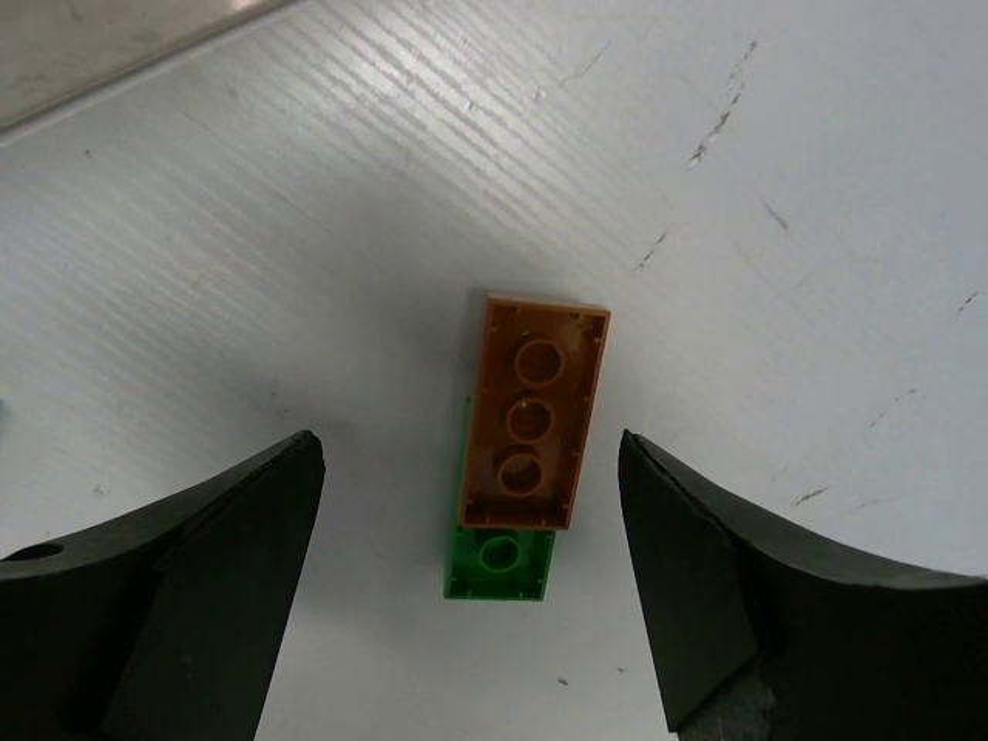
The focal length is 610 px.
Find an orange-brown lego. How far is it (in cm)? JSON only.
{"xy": [544, 348], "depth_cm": 15.7}
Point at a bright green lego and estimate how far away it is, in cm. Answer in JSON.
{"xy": [491, 564], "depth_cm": 18.6}
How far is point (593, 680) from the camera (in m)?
0.22
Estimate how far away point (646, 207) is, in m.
0.17
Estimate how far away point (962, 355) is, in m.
0.20
